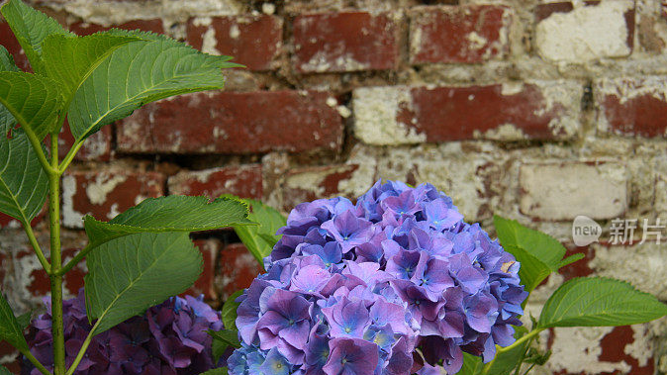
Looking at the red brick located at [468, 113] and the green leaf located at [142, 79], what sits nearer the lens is the green leaf.
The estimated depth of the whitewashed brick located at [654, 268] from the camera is 98.7 centimetres.
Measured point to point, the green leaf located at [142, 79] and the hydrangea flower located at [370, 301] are 21.9 centimetres apart.
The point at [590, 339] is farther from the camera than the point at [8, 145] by 30.2 centimetres.
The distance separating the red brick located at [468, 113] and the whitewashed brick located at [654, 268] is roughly 22.9 centimetres.
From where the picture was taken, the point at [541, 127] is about 97.9 centimetres away.
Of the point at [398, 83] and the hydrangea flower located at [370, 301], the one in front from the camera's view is the hydrangea flower located at [370, 301].
